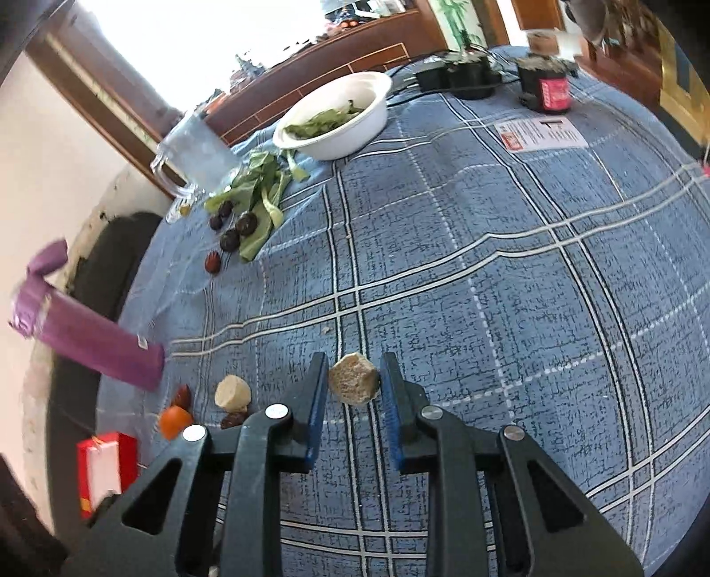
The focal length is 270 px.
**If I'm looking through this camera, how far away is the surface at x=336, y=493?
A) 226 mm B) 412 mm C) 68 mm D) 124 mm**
D

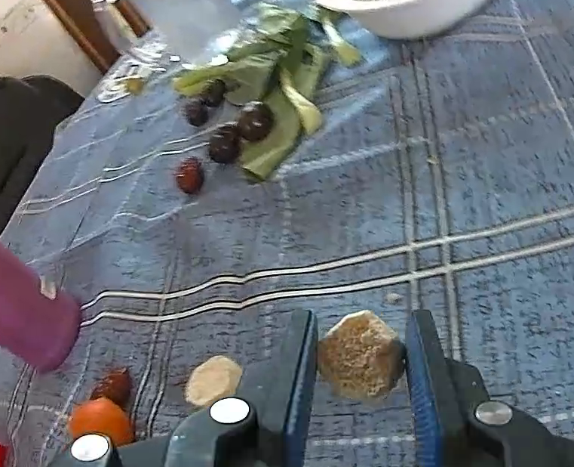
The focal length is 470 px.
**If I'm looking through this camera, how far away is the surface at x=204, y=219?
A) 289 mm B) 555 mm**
A

